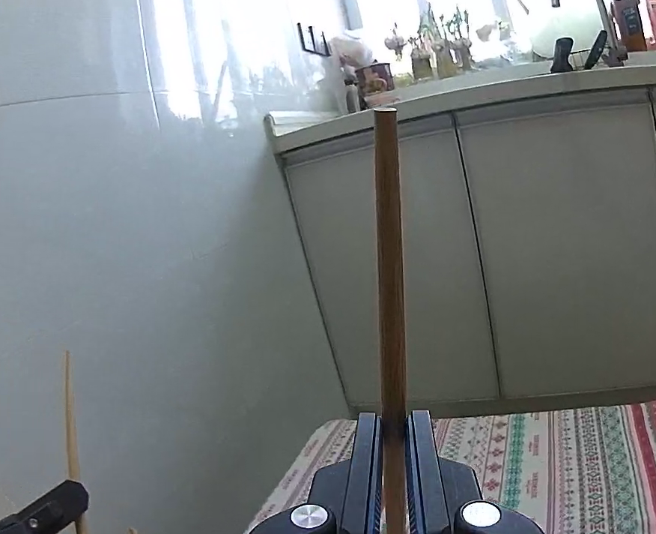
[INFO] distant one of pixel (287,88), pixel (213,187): pixel (287,88)
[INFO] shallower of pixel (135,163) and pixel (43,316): pixel (43,316)
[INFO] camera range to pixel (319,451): 24.4 in
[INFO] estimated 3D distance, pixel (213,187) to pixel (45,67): 15.7 in
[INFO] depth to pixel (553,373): 36.7 in
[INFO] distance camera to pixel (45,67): 20.4 in
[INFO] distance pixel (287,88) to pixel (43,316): 33.0 in
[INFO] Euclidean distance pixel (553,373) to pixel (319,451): 24.0 in
